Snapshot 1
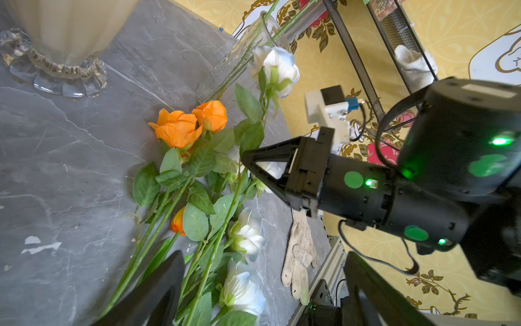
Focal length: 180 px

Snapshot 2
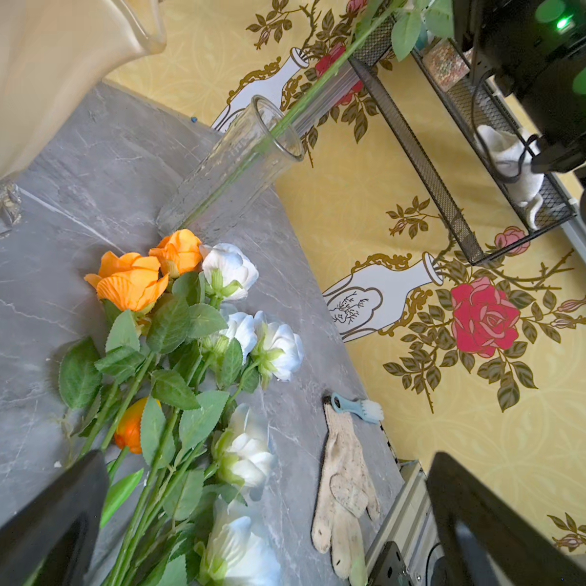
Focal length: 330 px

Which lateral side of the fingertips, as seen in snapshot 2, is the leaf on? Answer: left
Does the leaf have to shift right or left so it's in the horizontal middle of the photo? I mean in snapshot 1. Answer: right
